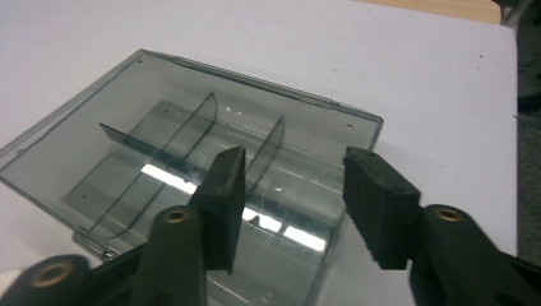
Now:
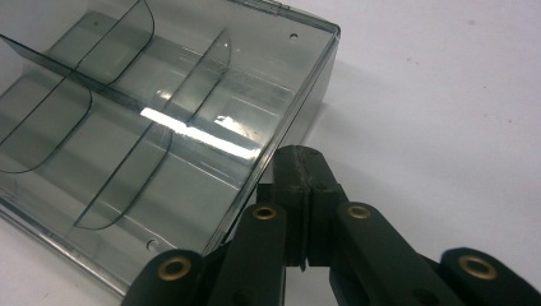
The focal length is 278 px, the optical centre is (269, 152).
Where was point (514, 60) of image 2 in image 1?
[359, 94]
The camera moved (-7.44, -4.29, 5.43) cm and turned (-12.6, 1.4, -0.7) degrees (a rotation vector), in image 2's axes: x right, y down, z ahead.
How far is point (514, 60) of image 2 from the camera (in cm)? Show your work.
In image 1: (359, 94)
Lens distortion: small
With the camera's turn undone = (359, 94) rotated by (12.6, -1.4, 0.7) degrees = (359, 28)
Disparity in x = 359 - 514 = -155 px
Pixels from centre = 359 - 269 = 90 px
Depth = (focal length · move right - pixels from centre · move ahead) / disparity = (278 · (-7.44) - 90 · 5.43) / (-155) = (-2068.32 - 488.7) / (-155) = -2557.02 / (-155) = 16.5 cm
